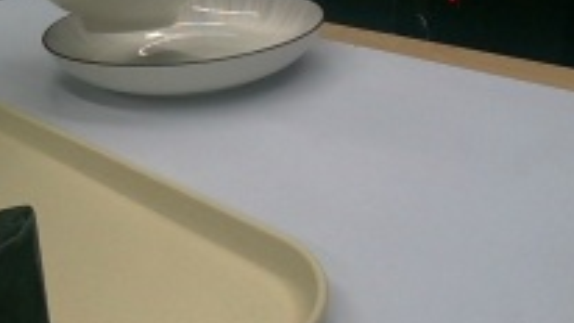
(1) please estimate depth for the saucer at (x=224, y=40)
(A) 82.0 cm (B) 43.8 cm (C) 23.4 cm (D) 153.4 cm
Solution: B
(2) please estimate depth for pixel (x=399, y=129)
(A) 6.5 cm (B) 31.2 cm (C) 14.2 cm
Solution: B
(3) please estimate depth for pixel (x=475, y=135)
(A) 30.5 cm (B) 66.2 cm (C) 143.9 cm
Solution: A
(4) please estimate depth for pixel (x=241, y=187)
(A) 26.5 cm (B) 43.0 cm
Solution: A
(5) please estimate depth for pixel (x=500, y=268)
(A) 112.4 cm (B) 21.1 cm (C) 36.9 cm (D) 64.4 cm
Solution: B
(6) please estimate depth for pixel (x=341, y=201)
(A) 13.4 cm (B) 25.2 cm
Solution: B
